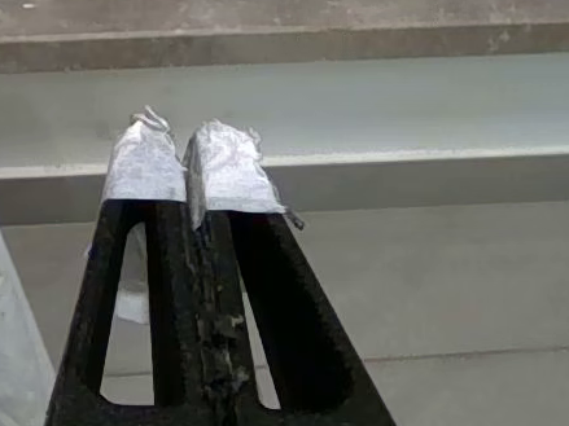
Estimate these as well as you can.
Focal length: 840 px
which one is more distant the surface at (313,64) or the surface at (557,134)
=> surface at (557,134)
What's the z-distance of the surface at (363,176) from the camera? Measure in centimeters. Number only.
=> 105.8
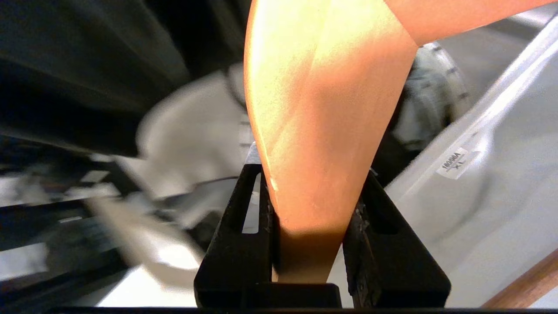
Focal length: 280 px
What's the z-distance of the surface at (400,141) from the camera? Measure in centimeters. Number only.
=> 45.6
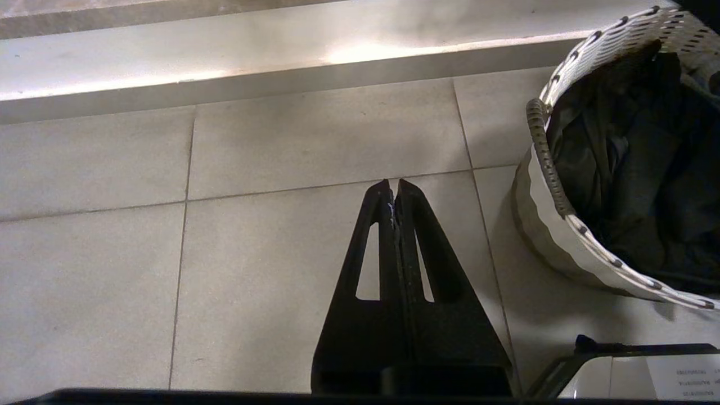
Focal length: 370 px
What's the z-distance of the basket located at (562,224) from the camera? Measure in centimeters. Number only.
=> 39.8
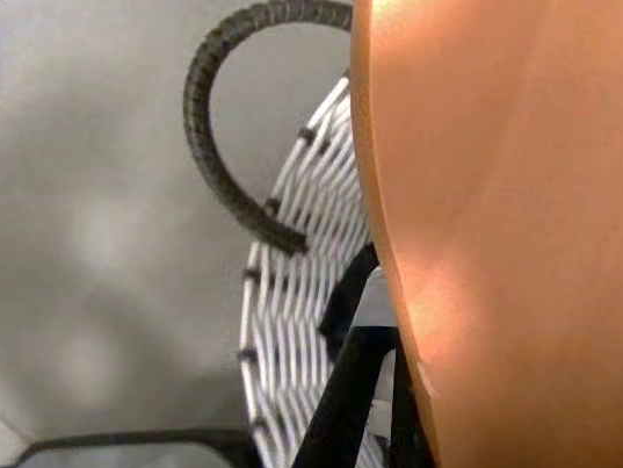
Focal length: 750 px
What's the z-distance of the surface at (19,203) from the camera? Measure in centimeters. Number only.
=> 87.5
